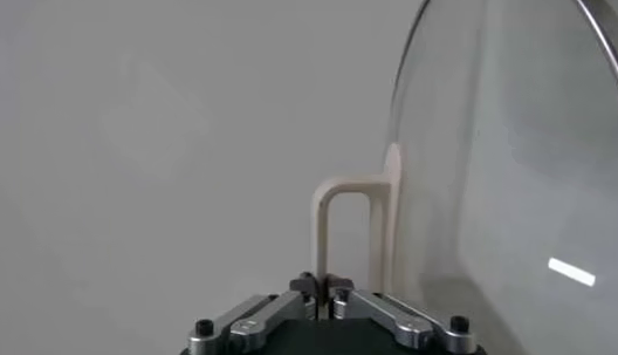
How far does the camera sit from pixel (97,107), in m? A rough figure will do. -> 0.60 m
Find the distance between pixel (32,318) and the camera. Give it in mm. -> 695 mm
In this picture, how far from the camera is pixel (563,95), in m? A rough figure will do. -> 0.33 m
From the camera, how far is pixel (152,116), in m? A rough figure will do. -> 0.60 m
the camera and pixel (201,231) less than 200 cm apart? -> yes
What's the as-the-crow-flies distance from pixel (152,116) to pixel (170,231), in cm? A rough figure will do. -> 19 cm
